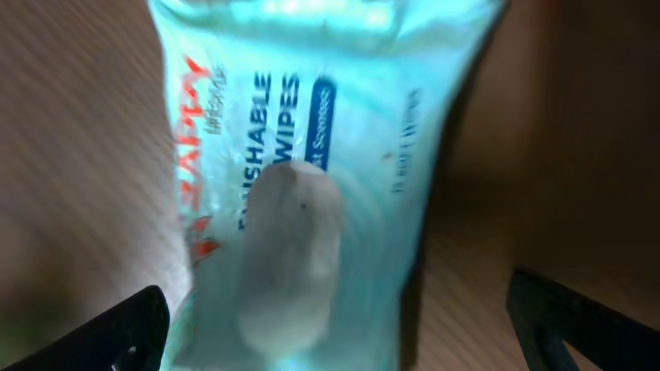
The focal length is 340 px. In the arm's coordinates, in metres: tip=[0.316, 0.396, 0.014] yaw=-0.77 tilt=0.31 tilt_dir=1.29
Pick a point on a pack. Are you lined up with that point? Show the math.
Pack: pixel (308, 155)
Going straight down, the gripper lands at: (330, 293)
Error right in the image ≈ -0.006 m
Error up in the image ≈ 0.043 m
Image right, in the arm's axes = (cos(yaw), sin(yaw)) = (cos(-0.77), sin(-0.77)) = (0.718, -0.696)
Image up, in the arm's axes = (-sin(yaw), cos(yaw)) = (0.696, 0.718)
Move = error right · image right + error up · image up = -0.006 · (0.718, -0.696) + 0.043 · (0.696, 0.718) = (0.026, 0.035) m
Target = tip + move = (0.316, 0.396) + (0.026, 0.035) = (0.342, 0.431) m
Distance to move = √(0.026² + 0.035²) = 0.044 m
Lined up (within 0.02 m)? 0.044 ≥ 0.02, so no
